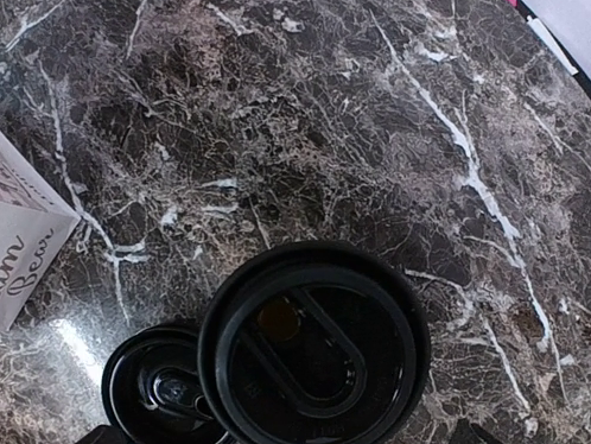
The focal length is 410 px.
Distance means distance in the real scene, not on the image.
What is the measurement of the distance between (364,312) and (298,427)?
0.155 feet

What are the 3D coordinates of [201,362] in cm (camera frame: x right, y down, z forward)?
(-3.5, 5.2, 14.3)

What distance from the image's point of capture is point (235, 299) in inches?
5.68

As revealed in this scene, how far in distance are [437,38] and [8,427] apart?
458 mm

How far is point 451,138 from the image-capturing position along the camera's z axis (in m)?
0.267

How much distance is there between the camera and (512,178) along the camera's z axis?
0.864 feet

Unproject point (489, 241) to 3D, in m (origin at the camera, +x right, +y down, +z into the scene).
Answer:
(0.133, 0.012, 0.258)

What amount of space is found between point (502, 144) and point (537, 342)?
14.5 centimetres

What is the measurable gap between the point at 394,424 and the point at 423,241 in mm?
144

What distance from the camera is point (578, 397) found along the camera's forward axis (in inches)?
9.58

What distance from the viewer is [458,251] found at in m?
0.258

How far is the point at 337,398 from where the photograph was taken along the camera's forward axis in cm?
13.3

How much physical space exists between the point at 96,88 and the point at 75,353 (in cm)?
19.7

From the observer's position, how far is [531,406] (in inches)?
9.59

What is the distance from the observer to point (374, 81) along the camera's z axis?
0.272 metres

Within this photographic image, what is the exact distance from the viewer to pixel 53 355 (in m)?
0.251

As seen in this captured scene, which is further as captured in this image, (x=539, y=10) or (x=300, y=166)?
(x=539, y=10)

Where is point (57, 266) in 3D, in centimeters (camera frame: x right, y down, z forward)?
(-17.2, 3.0, 25.9)

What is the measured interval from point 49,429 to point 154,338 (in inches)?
5.75

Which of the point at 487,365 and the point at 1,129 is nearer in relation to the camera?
the point at 487,365

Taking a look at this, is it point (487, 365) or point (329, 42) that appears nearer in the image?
point (487, 365)
